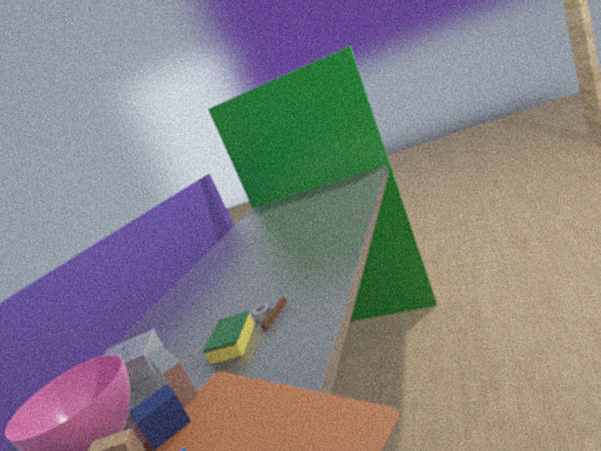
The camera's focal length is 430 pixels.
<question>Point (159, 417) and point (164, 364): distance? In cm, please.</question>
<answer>approximately 8.8 centimetres</answer>
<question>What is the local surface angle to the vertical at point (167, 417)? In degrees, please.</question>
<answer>approximately 0 degrees</answer>
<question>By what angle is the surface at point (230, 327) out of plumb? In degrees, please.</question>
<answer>approximately 90 degrees</answer>
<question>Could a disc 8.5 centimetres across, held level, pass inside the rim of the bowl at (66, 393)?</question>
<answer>yes</answer>
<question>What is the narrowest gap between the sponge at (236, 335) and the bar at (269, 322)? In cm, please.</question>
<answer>approximately 2.2 centimetres</answer>
